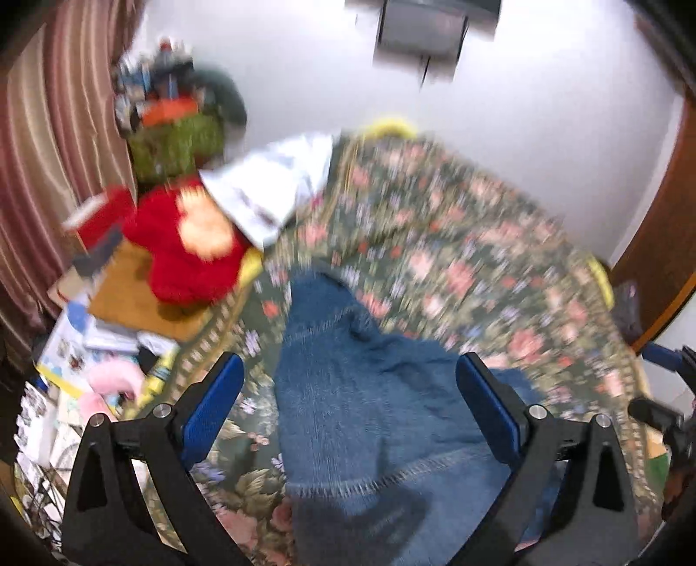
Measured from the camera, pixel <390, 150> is 0.669 metres away.
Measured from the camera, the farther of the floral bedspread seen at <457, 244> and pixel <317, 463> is the floral bedspread seen at <457, 244>.
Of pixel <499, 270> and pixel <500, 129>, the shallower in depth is pixel <499, 270>.
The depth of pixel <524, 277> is 0.398 metres.
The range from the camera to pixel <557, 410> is 0.243 metres.
